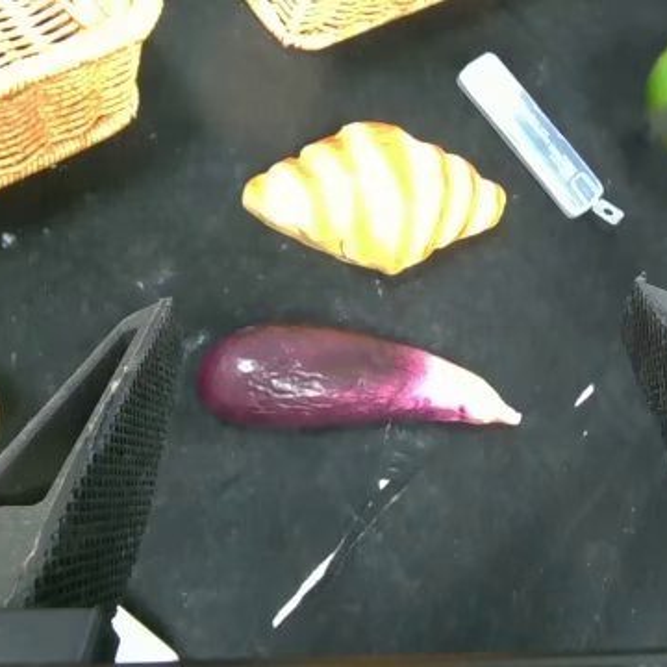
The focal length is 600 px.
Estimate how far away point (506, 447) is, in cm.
32.9
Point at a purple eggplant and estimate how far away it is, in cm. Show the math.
Location: (349, 378)
Opposite edges: (359, 334), (359, 423)
Size in pixels = 423 − 334 = 89 px
Physical size ≈ 4.0 cm
Depth = focal length × physical size / size in pixels = 600 × 4.0 / 89 = 27.0 cm
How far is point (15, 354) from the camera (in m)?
0.242
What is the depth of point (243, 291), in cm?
29.2
